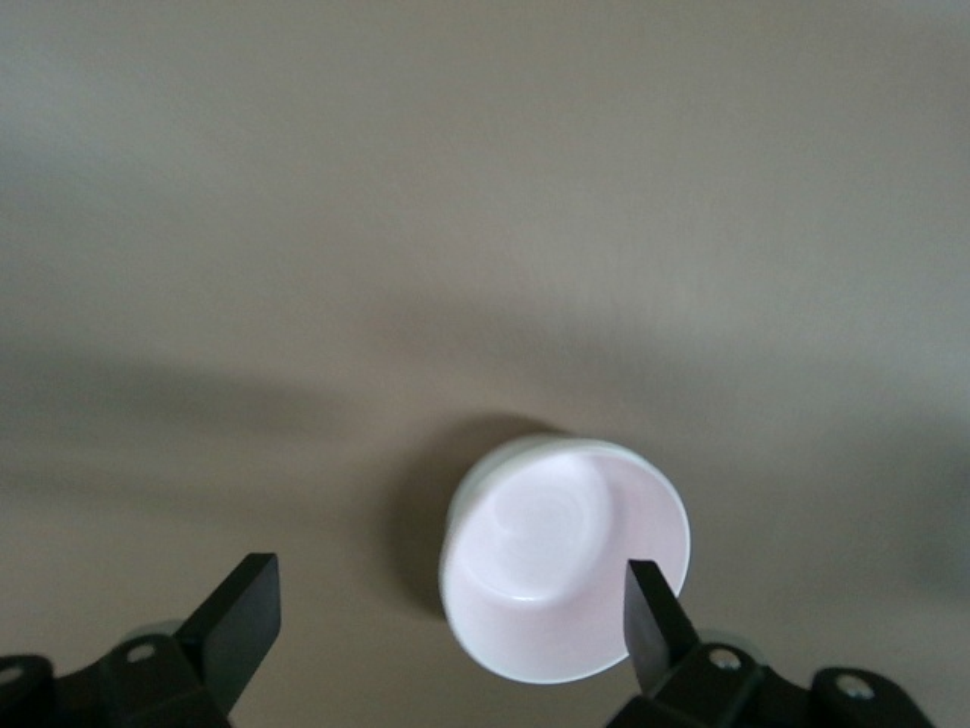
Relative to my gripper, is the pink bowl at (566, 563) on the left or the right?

Right.

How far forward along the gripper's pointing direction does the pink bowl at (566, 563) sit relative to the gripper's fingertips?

Approximately 123 mm.

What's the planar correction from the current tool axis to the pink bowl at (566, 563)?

Right: 48 mm, down: 44 mm.

